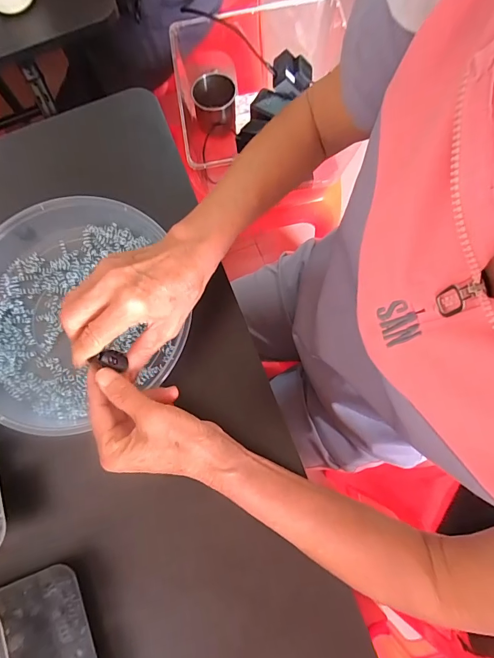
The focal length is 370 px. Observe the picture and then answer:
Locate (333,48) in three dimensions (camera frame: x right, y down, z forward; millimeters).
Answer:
(163, -542, 748)

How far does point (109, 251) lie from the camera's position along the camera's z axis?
1.294ft

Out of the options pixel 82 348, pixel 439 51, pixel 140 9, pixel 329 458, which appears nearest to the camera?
pixel 439 51

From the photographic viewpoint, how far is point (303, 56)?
744 mm

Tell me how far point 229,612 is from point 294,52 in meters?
0.90

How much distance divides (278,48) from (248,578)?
2.962ft

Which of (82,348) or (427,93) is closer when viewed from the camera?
(427,93)

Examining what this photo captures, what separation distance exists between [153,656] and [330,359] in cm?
32.0

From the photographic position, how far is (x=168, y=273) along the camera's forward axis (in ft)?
0.92

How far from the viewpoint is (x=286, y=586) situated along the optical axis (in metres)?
0.32

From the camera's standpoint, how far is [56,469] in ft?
1.16

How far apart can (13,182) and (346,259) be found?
436mm

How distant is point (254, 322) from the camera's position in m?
0.56

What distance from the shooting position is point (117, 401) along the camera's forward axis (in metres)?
0.26

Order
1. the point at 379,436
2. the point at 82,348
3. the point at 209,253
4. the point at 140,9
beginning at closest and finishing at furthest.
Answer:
the point at 82,348 < the point at 209,253 < the point at 379,436 < the point at 140,9

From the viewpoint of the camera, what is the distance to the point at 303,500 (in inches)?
11.23

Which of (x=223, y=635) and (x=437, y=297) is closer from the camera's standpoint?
(x=437, y=297)

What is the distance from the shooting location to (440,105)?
0.688 feet

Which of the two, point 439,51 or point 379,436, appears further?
point 379,436

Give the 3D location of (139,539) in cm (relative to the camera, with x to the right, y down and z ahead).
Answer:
(-10.2, 19.9, 33.5)

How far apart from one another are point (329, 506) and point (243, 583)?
116mm

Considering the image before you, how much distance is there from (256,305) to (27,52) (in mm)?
458

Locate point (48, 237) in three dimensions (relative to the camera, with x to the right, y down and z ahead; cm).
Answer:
(-22.4, -10.1, 40.5)
